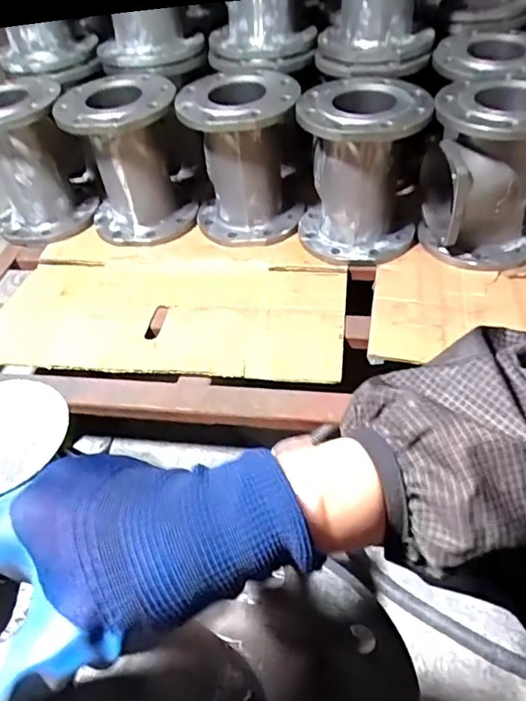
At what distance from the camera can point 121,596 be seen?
7.76 inches

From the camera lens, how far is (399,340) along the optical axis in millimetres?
817

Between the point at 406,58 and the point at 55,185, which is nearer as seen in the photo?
the point at 406,58

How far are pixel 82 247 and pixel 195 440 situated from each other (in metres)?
0.47

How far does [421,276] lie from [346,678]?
2.438 ft

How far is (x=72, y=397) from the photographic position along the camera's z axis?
0.81 metres

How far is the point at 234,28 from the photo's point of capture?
1.04 m

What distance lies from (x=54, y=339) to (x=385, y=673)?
30.88 inches

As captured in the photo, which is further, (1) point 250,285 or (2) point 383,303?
(1) point 250,285

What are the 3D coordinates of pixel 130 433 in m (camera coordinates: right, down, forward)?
(-0.222, 0.139, 0.896)

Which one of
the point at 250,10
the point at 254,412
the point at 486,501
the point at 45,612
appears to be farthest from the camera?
the point at 250,10

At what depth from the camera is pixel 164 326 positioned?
903mm

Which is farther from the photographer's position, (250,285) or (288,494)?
(250,285)

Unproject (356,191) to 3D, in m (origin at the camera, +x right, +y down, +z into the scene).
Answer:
(0.180, -0.305, 1.029)

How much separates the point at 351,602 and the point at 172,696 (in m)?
0.14

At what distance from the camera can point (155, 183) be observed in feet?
3.41

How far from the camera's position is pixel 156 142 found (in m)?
1.09

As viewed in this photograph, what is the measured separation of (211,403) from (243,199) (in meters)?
0.47

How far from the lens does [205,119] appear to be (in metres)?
0.87

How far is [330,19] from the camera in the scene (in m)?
1.20

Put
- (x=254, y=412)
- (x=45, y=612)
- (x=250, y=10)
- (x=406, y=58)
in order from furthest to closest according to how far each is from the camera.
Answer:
(x=250, y=10), (x=406, y=58), (x=254, y=412), (x=45, y=612)

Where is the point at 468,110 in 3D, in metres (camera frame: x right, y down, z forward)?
(0.325, -0.381, 0.850)

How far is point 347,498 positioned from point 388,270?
793 mm
